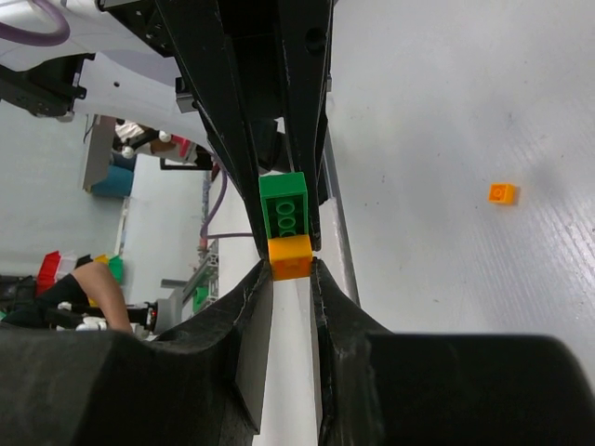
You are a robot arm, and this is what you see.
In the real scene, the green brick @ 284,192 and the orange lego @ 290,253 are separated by 0.025 metres, point to point.
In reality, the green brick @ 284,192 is 0.016 metres wide.
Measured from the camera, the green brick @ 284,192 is 0.124 metres away.
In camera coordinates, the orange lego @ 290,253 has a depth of 0.137 metres.
